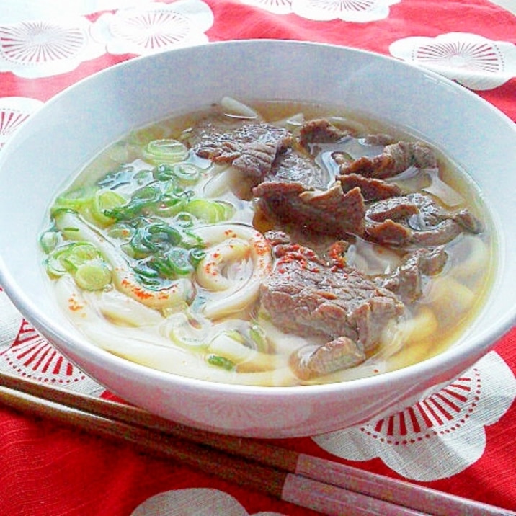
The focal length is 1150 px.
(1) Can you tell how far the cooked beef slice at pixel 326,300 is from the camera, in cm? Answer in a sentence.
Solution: The camera is separated from the cooked beef slice at pixel 326,300 by 39.1 cm.
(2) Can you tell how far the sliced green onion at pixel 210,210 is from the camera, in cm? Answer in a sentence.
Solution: The camera is separated from the sliced green onion at pixel 210,210 by 43.7 cm.
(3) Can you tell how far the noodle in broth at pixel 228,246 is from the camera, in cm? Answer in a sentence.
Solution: The camera is separated from the noodle in broth at pixel 228,246 by 42.1 cm.
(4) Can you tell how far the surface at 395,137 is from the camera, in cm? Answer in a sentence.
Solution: The camera is separated from the surface at 395,137 by 47.7 cm.
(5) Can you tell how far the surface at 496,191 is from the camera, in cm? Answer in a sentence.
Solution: The camera is separated from the surface at 496,191 by 43.2 cm.
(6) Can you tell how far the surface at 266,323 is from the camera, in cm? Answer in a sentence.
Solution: The camera is separated from the surface at 266,323 by 39.7 cm.
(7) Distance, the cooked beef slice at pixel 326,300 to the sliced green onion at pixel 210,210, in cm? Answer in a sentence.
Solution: Going straight from the cooked beef slice at pixel 326,300 to the sliced green onion at pixel 210,210 covers 7.0 cm.
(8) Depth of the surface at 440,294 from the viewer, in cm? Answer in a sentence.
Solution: The z-distance from the camera to the surface at 440,294 is 41.2 cm.
